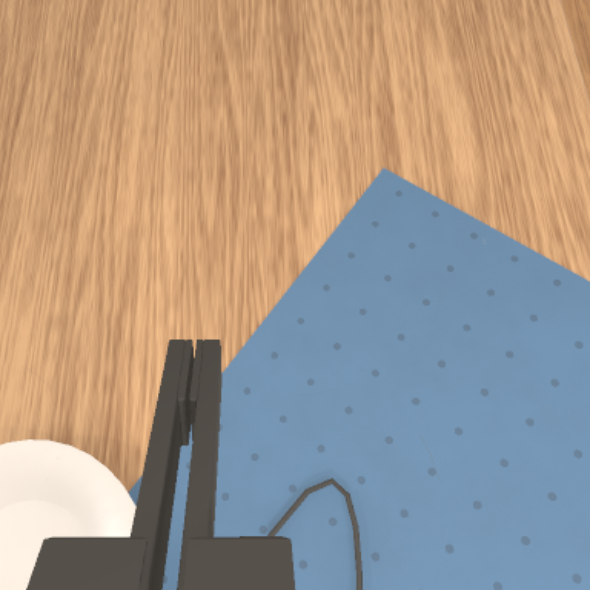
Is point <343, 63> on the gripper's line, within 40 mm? no
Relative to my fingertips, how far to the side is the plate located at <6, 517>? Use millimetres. 140 mm to the left
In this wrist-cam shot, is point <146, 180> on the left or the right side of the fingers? left
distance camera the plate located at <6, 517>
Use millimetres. 331 mm
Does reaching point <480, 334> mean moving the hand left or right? right
